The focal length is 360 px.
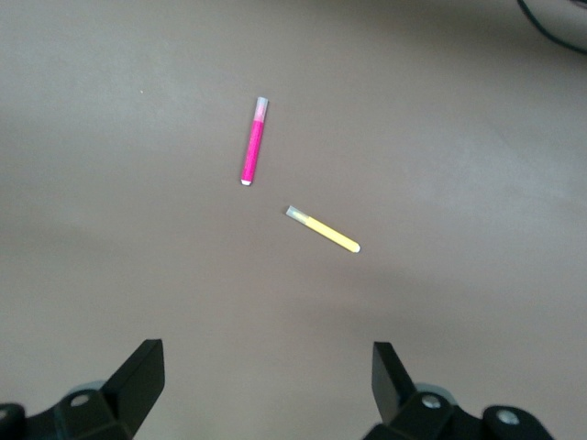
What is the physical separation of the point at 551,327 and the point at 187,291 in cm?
63.5

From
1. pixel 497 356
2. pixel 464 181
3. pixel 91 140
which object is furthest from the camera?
pixel 497 356

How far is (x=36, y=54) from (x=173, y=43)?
199 mm

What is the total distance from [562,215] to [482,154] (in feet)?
0.585

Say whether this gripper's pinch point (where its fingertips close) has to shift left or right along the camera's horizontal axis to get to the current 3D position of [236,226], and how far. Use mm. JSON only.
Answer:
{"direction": "left", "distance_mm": 84}

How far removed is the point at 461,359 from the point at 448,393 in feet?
0.222

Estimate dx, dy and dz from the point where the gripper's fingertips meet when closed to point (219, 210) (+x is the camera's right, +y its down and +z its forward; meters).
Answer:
(-0.110, -0.077, 0.398)

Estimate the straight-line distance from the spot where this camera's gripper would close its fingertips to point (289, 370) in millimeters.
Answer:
489

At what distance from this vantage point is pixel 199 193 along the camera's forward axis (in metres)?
0.556

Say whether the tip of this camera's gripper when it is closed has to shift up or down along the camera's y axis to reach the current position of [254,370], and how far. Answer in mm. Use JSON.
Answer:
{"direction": "down", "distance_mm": 197}

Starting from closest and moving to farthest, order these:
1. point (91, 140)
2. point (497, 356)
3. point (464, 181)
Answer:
point (91, 140) < point (464, 181) < point (497, 356)

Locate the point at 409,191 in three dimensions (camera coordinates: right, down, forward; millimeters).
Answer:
(183, -49, 572)

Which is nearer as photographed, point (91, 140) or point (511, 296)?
point (91, 140)

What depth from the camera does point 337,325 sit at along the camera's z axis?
60.2 centimetres

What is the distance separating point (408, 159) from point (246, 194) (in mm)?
264

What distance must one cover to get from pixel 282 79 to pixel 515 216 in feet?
1.452

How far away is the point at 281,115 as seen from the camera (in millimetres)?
544

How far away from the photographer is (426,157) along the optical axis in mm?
564

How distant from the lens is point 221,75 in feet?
1.740

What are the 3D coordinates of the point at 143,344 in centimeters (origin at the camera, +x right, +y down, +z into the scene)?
(-6.2, 5.0, 14.4)

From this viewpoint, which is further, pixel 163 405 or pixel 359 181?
pixel 163 405

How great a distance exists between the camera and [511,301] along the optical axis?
61.0cm

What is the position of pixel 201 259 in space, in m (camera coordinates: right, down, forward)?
(-0.152, 0.062, 0.573)

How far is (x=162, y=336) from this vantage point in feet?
1.935

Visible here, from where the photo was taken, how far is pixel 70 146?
1.756 ft

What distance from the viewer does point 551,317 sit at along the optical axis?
0.618 meters

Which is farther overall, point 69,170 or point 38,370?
point 38,370
